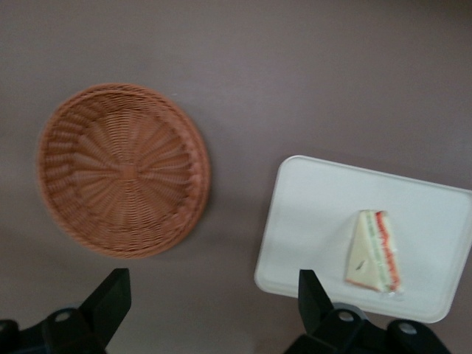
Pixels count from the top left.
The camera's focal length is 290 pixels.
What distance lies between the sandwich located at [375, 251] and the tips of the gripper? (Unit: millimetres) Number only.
401
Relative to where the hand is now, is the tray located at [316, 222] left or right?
right
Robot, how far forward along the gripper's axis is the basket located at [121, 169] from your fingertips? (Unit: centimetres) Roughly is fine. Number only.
36
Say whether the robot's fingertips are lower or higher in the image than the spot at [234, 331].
higher
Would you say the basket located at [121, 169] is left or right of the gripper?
left
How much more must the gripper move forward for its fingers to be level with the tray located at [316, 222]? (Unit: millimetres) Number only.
358
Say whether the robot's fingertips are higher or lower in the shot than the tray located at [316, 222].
lower
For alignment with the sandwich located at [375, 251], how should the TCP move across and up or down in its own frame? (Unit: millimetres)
right by 243; down by 116
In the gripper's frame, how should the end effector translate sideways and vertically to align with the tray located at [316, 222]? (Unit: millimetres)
right by 160; down by 85
